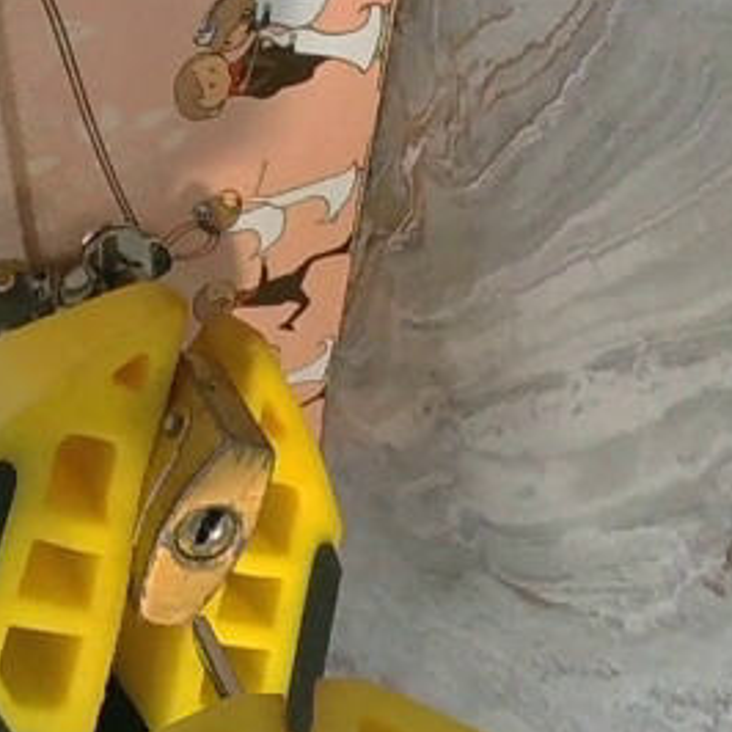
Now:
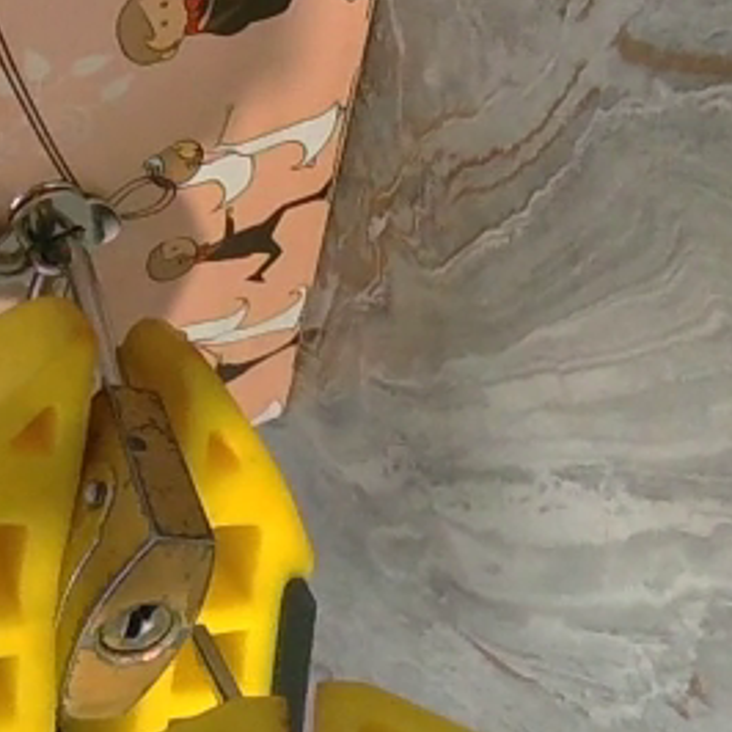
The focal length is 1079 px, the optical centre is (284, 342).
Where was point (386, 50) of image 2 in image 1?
out of view
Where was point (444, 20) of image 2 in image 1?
out of view
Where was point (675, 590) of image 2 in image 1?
[710, 456]
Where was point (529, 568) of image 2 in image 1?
[562, 479]
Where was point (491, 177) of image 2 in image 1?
[525, 74]
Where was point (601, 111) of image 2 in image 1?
out of view
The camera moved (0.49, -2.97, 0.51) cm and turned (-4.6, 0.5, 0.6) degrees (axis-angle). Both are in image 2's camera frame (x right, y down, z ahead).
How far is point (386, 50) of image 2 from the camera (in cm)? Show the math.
Same point in image 1: out of view, so can't triangulate
Depth ≈ 16.7 cm
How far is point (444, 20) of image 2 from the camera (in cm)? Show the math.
Same point in image 1: out of view, so can't triangulate
Depth ≈ 14.9 cm
